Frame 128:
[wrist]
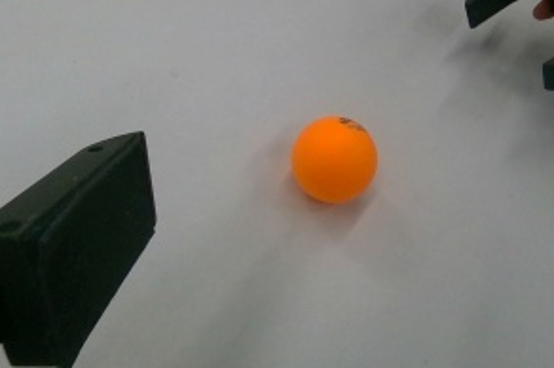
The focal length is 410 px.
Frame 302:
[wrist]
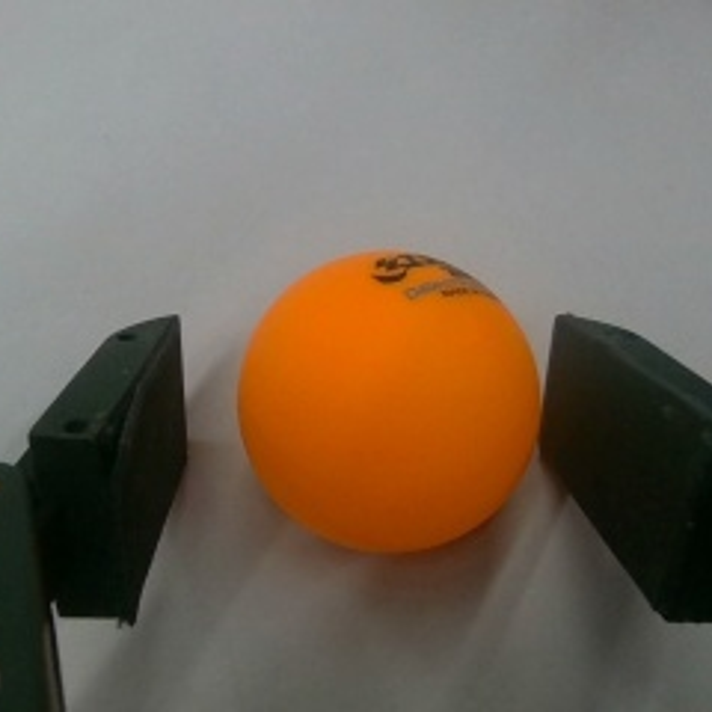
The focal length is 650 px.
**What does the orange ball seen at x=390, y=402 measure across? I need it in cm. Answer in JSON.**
{"estimate_cm": 3.7}

